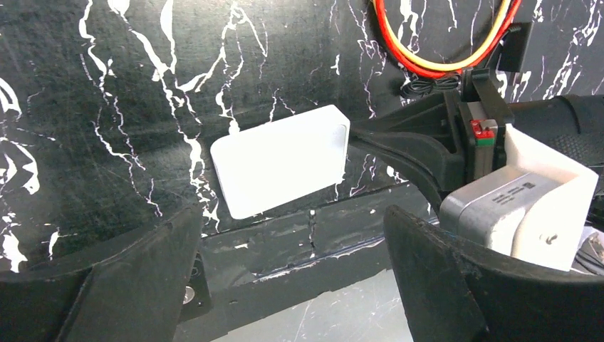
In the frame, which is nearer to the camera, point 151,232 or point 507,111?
point 151,232

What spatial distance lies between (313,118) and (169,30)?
115 mm

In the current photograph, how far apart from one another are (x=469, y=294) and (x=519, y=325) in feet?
0.053

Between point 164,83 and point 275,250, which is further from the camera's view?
point 275,250

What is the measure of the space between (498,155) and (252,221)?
0.200 metres

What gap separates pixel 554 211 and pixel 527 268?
5.0 cm

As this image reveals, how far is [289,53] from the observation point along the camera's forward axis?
0.237 metres

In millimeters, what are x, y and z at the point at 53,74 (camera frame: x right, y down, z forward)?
(-147, -60, 183)

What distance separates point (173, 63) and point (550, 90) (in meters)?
0.455

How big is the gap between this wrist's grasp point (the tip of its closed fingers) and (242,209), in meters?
0.113

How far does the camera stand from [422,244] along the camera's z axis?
0.104 m

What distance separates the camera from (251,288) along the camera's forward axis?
311 mm

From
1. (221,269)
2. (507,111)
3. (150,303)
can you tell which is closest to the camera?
(150,303)

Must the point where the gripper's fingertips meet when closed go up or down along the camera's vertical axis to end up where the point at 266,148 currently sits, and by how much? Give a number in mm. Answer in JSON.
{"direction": "up", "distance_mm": 36}

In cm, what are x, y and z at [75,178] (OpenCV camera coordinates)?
(-15.2, 0.3, 20.9)

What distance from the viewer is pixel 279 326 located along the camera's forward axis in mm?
350

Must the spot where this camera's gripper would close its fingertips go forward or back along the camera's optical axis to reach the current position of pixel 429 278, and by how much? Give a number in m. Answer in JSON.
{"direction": "back", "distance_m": 0.050}

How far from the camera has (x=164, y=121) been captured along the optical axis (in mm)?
219

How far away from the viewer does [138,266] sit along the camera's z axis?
0.090m

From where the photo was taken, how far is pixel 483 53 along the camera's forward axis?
0.304 meters

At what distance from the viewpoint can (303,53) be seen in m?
0.242

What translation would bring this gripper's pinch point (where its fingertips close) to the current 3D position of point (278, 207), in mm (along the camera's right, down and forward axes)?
(-14, 14, 140)

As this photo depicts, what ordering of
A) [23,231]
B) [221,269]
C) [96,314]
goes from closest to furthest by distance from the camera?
[96,314] → [23,231] → [221,269]

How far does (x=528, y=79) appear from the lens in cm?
36.8

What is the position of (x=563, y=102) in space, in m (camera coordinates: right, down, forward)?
(0.148, -0.039, 0.169)

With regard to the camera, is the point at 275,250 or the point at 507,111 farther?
the point at 275,250

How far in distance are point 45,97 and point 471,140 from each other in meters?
0.243
